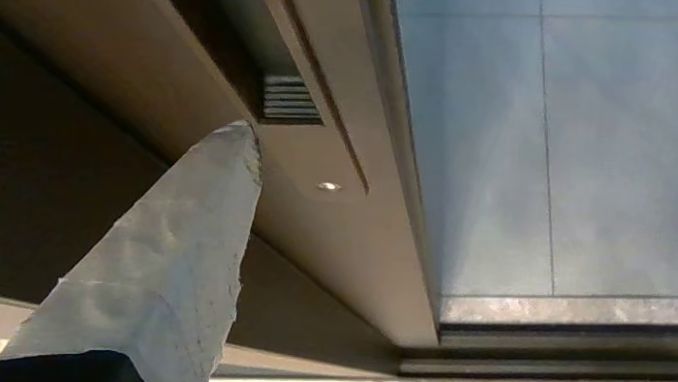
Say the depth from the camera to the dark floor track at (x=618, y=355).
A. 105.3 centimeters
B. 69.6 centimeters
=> A.
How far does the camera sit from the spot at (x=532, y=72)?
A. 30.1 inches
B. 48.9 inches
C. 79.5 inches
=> B.
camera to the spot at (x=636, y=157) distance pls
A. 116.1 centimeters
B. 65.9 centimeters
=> A.
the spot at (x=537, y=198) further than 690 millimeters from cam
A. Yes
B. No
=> A.
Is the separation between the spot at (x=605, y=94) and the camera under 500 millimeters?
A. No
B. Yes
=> A.
